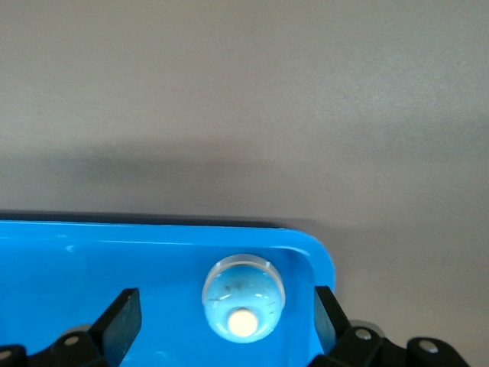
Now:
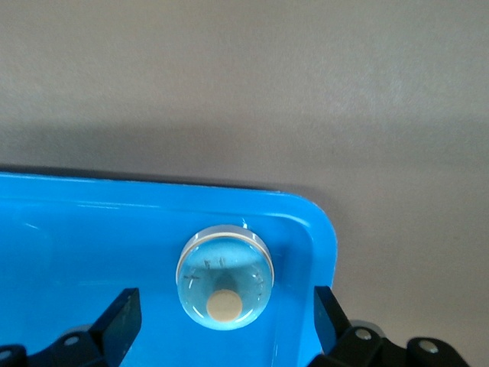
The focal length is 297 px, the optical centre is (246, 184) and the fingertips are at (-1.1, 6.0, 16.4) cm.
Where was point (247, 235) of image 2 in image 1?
[260, 263]
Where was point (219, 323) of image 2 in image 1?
[239, 336]
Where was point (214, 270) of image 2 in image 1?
[233, 293]
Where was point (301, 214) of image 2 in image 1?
[302, 246]
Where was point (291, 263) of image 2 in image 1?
[299, 285]
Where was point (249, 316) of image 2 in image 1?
[264, 331]
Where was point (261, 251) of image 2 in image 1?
[273, 276]
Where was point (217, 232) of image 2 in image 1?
[235, 260]
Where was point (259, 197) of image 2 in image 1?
[266, 234]
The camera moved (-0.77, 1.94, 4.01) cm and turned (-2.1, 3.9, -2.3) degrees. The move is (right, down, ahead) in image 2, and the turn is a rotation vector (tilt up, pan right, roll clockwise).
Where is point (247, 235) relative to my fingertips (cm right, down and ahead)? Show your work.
Same point in image 1: (260, 263)
Lens distortion: small
Without the rotation = (260, 263) rotated by (2.1, -3.9, 2.3) degrees = (237, 252)
Parallax in y = 252 - 235 = 17 px
Pixels from centre = 252 - 184 = 68 px
Depth = (focal length * move down - pixels from centre * move ahead) / parallax = (297 * 1.94 - 68 * 4.01) / 17 = (576.18 - 272.68) / 17 = 303.5 / 17 = 17.9 cm
Right of the camera = (x - centre x) * depth / focal length = (247 - 246) * 17.9 / 297 = 0.1 cm
Down from the camera = (y - centre y) * depth / focal length = (235 - 184) * 17.9 / 297 = 3.1 cm
Offset = (right, down, depth) - fingertips = (0.1, 3.1, 17.9) - (-1.1, 6.0, 16.4) = (1.2, -2.9, 1.5) cm
Between the fingers? no
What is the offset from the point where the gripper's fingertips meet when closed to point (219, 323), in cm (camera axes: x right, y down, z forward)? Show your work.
Same point in image 1: (239, 336)
Lens distortion: small
Without the rotation = (239, 336) rotated by (2.1, -3.9, 2.3) degrees = (213, 322)
Parallax in x = 213 - 219 = -6 px, too small to triangulate
Estimated depth ~ 16.8 cm
Right of the camera = (x - centre x) * depth / focal length = (219 - 246) * 16.8 / 297 = -1.5 cm
Down from the camera = (y - centre y) * depth / focal length = (323 - 184) * 16.8 / 297 = 7.9 cm
Offset = (right, down, depth) - fingertips = (-1.5, 7.9, 16.8) - (-1.1, 6.0, 16.4) = (-0.4, 1.9, 0.4) cm
Between the fingers? no
